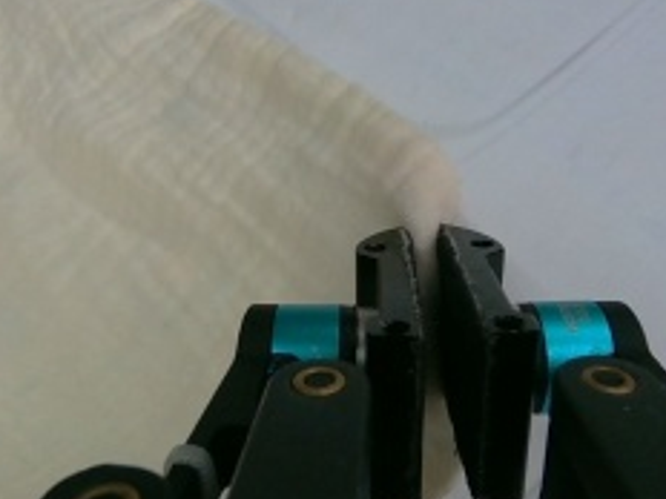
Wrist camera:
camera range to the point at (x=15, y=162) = 19.1 cm
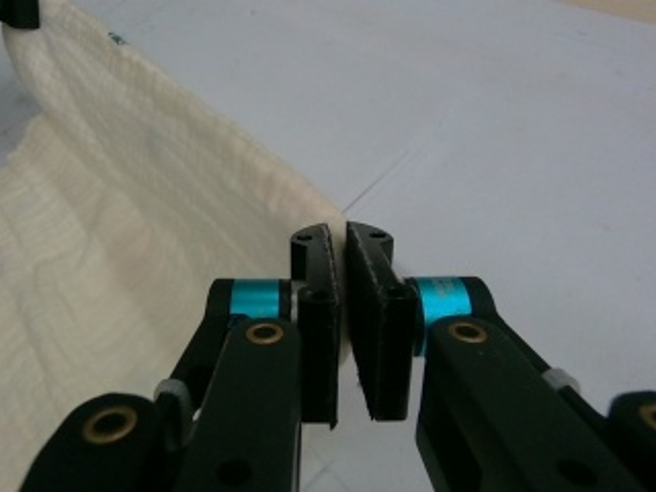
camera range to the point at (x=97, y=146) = 26.4 cm
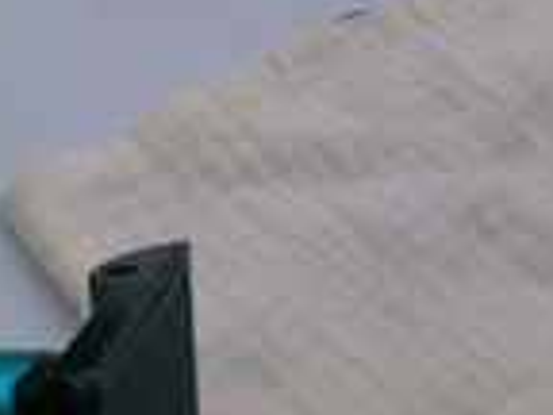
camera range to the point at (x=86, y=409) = 7.2 cm
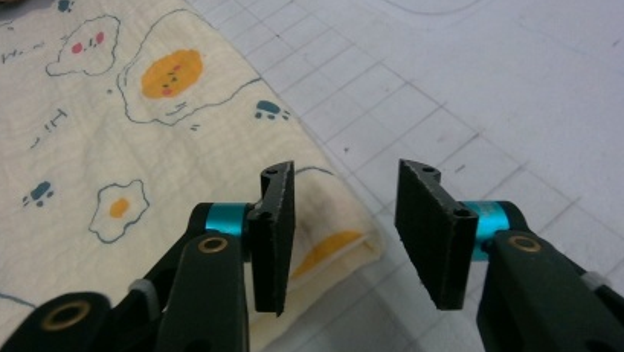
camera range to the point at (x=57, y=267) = 14.2 cm
